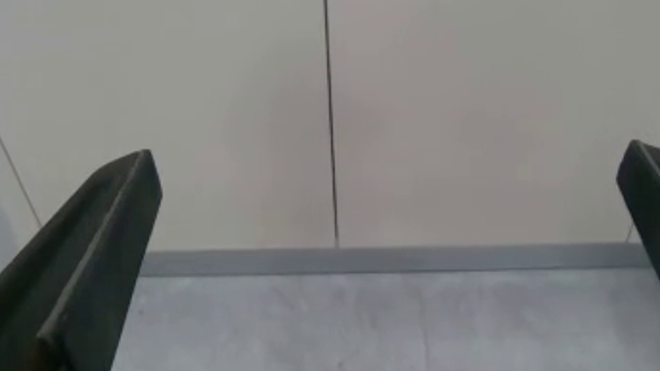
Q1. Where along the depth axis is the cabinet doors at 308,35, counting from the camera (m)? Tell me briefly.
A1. From where the picture was taken, the cabinet doors at 308,35 is about 0.691 metres away.

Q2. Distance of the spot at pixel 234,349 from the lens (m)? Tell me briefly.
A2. The distance from the camera to the spot at pixel 234,349 is 0.927 metres.

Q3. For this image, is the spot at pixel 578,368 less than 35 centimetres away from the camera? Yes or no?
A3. No.

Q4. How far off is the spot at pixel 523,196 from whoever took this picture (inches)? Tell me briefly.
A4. The distance between the lens and the spot at pixel 523,196 is 33.3 inches.

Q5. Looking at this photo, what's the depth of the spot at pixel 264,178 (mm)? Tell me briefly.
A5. The distance between the lens and the spot at pixel 264,178 is 825 millimetres.

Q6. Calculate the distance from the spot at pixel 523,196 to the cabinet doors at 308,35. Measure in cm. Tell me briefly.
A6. From the spot at pixel 523,196 to the cabinet doors at 308,35 it is 37.2 centimetres.

